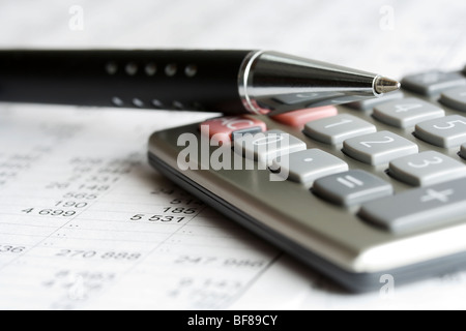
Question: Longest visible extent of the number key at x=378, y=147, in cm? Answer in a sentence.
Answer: My estimate is 1 centimetre.

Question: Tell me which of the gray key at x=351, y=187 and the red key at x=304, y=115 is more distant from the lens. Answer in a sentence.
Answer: The red key is the farther one.

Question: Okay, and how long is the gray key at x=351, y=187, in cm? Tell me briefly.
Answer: Looks like 1 centimetre.

